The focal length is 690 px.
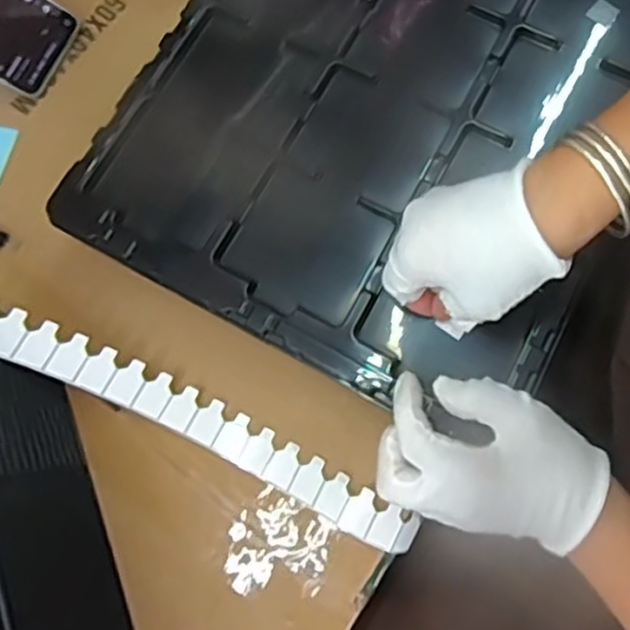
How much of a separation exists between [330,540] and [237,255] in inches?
7.78

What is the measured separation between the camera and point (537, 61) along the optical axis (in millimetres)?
443

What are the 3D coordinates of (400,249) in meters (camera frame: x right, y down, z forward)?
(0.047, -0.037, 0.376)

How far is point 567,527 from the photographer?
1.326ft

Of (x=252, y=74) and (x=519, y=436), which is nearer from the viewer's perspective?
(x=519, y=436)

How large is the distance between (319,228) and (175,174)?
0.108 meters

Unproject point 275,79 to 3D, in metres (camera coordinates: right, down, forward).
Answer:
(-0.028, -0.167, 0.477)

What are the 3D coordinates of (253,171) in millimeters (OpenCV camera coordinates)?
(-41, -100, 477)

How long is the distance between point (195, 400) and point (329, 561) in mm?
140

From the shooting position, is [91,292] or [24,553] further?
[91,292]

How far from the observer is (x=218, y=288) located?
0.467 meters

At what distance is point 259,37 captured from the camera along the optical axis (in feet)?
1.589

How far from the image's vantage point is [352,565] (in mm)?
494

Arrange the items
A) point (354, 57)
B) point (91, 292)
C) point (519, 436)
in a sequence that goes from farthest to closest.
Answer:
1. point (91, 292)
2. point (354, 57)
3. point (519, 436)

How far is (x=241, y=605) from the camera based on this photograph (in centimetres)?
50.7

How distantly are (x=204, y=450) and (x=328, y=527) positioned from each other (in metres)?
0.099

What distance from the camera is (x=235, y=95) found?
48.2cm

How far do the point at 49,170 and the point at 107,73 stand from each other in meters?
0.090

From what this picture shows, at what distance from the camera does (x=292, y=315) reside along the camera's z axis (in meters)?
0.456

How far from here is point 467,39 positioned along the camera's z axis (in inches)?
17.75

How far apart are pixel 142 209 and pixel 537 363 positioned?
28.0 centimetres

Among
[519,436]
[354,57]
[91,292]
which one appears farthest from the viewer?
[91,292]
